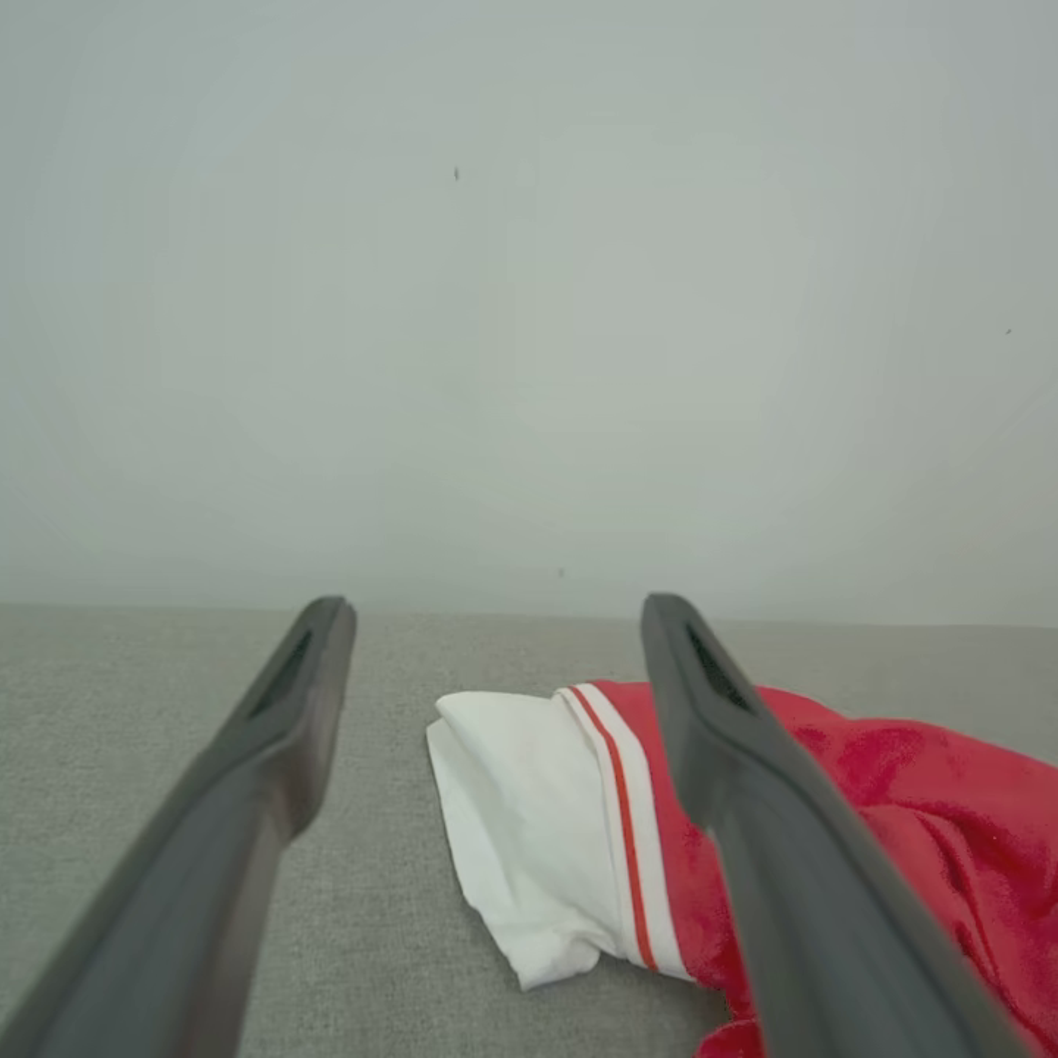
The width across the white sleeve near (515, 758) works out to 5.6 cm.
The white sleeve near (515, 758) appears at a camera distance of 27.3 cm.
The longest measurement of the white sleeve near (515, 758) is around 11.0 cm.
